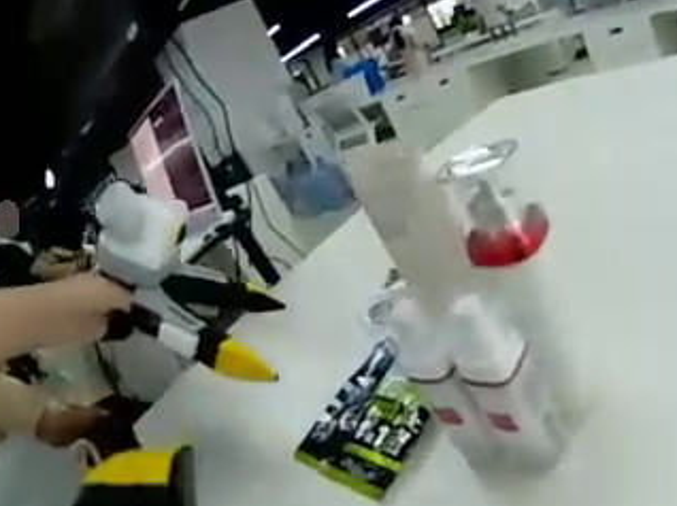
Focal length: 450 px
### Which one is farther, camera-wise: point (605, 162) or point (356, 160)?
Point (605, 162).

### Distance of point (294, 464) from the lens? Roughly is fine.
Approx. 34 centimeters.

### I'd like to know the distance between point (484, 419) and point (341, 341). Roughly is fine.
Approx. 27 centimeters.

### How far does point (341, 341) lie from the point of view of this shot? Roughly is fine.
Approx. 47 centimeters.

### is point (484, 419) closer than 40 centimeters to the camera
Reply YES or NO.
YES.

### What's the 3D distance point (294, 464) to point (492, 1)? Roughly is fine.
Approx. 530 centimeters.

